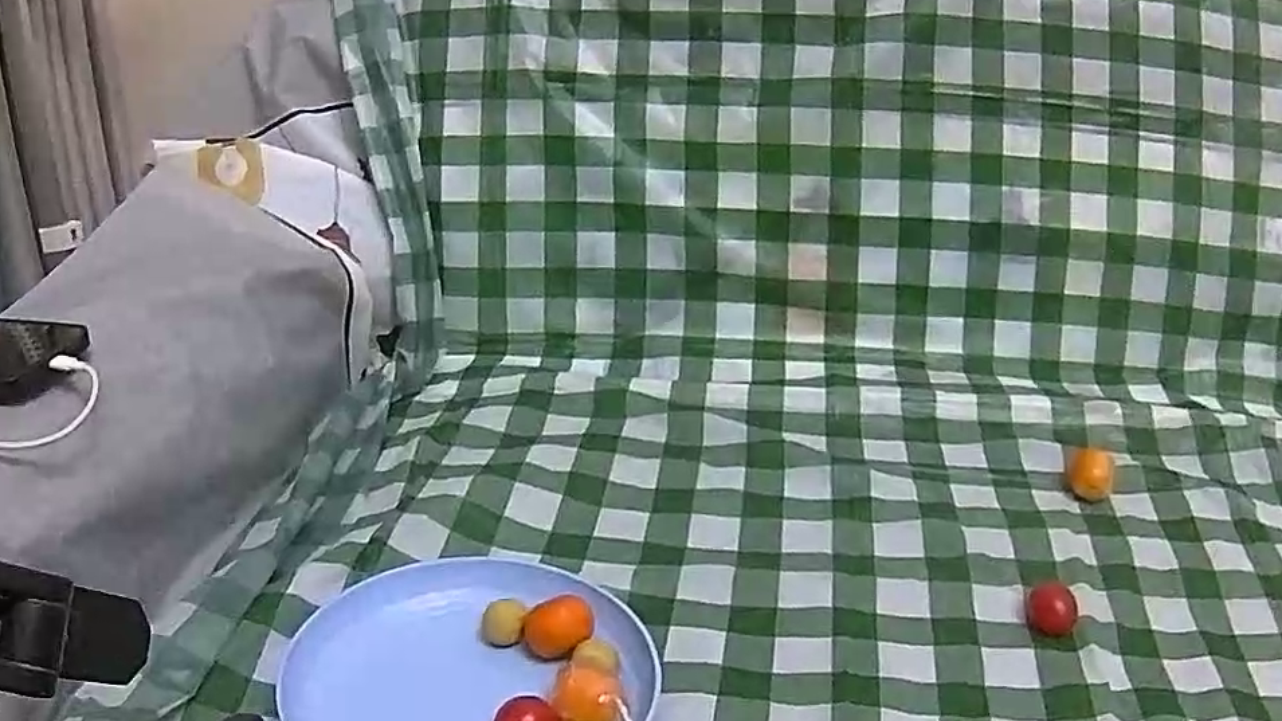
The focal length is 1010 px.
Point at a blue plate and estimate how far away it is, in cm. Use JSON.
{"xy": [376, 682], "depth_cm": 52.9}
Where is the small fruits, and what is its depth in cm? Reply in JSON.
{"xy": [536, 713], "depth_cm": 48.3}
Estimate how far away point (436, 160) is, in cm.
84.1
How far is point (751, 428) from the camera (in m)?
0.761
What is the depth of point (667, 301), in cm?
87.0
